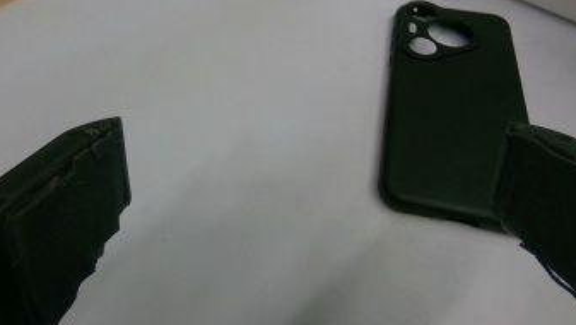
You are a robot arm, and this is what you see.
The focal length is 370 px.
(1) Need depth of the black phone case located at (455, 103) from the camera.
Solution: Depth: 0.21 meters.
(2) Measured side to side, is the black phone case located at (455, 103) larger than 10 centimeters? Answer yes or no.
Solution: No
